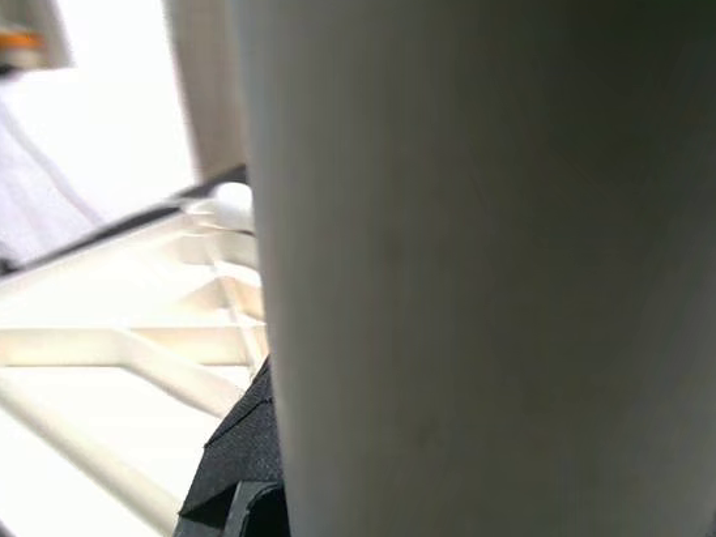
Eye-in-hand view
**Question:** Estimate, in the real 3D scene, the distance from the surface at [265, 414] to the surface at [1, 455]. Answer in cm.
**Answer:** roughly 21.0 centimeters

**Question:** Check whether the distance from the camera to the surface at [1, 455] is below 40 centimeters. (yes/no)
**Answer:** yes

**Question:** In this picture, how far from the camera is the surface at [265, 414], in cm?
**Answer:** roughly 7.4 centimeters

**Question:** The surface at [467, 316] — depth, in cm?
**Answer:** roughly 4.5 centimeters

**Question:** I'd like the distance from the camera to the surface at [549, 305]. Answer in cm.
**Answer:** roughly 4.3 centimeters

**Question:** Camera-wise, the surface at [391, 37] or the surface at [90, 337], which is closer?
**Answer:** the surface at [391, 37]

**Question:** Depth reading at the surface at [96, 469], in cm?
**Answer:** roughly 22.0 centimeters

